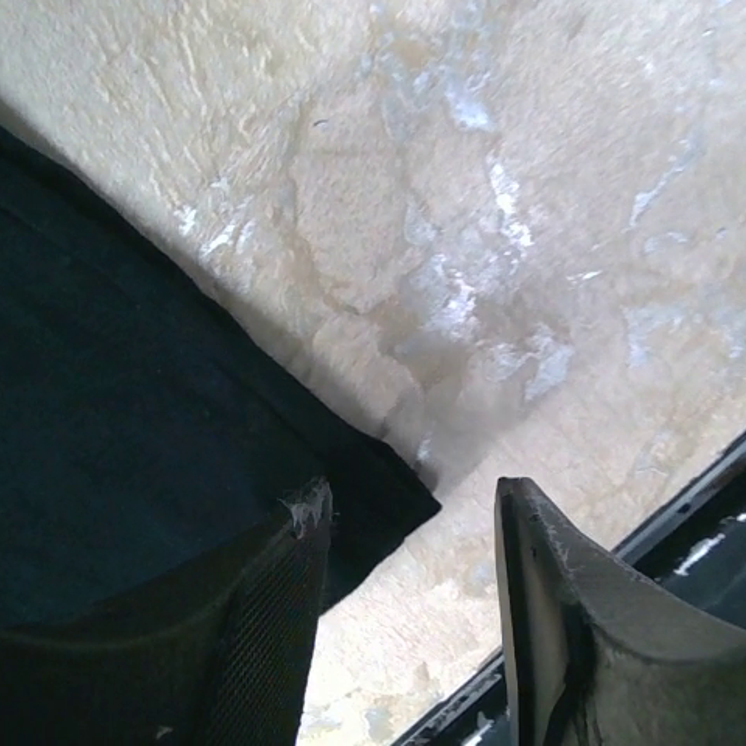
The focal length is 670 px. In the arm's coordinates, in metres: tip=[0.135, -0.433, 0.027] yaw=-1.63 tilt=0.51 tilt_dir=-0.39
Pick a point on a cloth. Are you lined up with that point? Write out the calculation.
Cloth: pixel (27, 389)
Going straight down, the gripper lands at: (417, 457)
Gap right in the image: about -0.082 m
Gap up in the image: about 0.024 m
Image right, in the arm's axes = (cos(yaw), sin(yaw)) = (cos(-1.63), sin(-1.63)) = (-0.059, -0.998)
Image up, in the arm's axes = (-sin(yaw), cos(yaw)) = (0.998, -0.059)
Move = gap right * image right + gap up * image up = -0.082 * (-0.059, -0.998) + 0.024 * (0.998, -0.059) = (0.029, 0.080) m
Goal = tip + move = (0.135, -0.433) + (0.029, 0.080) = (0.164, -0.353) m
Length of the move = sqrt(0.029^2 + 0.080^2) = 0.085 m
Lined up (within 0.02 m)? 0.085 >= 0.02, so no
